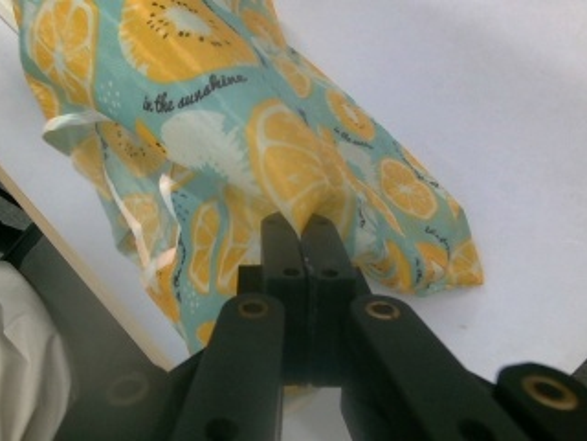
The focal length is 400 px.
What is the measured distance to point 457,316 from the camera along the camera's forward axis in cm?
34.0

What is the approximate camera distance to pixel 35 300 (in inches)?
19.26

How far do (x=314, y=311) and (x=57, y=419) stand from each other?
0.485 m

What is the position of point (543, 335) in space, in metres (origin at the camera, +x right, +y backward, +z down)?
(0.194, -0.326, 0.089)

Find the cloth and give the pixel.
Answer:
(285,155)

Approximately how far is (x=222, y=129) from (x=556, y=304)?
0.322m

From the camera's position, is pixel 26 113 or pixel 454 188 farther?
pixel 26 113

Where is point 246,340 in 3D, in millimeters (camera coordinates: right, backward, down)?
(-8, -65, 20)

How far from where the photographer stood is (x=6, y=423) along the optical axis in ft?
1.255

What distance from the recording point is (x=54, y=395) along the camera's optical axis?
1.425 feet

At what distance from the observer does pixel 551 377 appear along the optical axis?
6.1 cm

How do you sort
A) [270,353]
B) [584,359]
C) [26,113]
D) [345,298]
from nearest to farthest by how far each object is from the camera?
[270,353] → [345,298] → [584,359] → [26,113]

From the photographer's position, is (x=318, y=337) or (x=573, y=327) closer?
(x=318, y=337)

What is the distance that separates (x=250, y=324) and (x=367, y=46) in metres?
0.370

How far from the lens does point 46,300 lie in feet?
1.712

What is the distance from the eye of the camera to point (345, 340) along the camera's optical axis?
7.9 centimetres

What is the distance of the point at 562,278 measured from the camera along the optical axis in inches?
12.93

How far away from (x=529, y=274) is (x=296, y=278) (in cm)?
31.3
